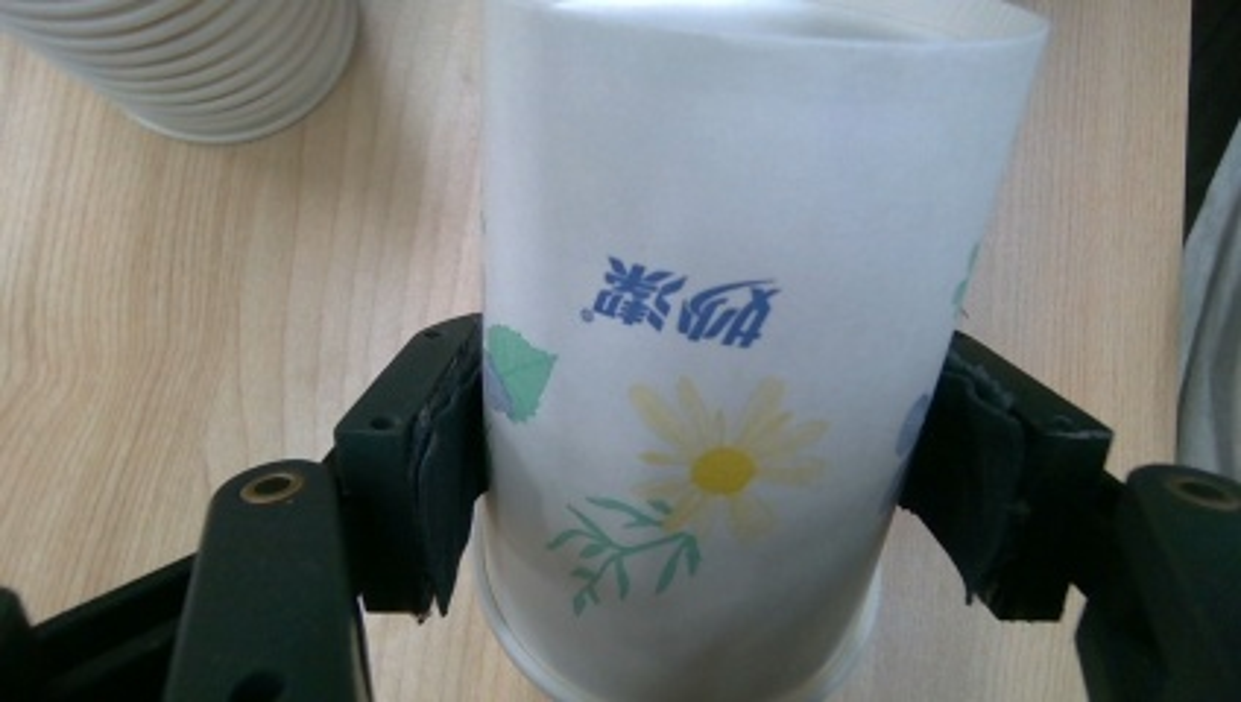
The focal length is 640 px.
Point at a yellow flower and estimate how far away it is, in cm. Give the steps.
Location: (721, 457)
Edge pixels: (642, 459), (818, 459)
Apparent span = 818 − 642 = 176 px
Real span ≈ 1.9 cm
Distance from the camera = focal length × real span ÷ apparent span = 640 × 1.9 ÷ 176 = 6.9 cm
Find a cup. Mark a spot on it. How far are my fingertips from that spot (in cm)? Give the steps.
Where the fingertips would meet: pixel (674, 393), depth ≈ 11.4 cm
Cup: pixel (747, 147), depth ≈ 5.1 cm
Ahead = object depth − fingertip depth = 5.1 − 11.4 = -6.3 cm
Right of the fingertips ≈ 0.1 cm
Down from the fingertips ≈ -2.4 cm
Straight-line distance = √(ahead² + right² + down²) = √((-6.3)² + 0.1² + (-2.4)²) = 6.7 cm
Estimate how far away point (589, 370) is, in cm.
6.5
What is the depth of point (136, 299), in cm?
16.3
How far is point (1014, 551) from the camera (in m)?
0.074
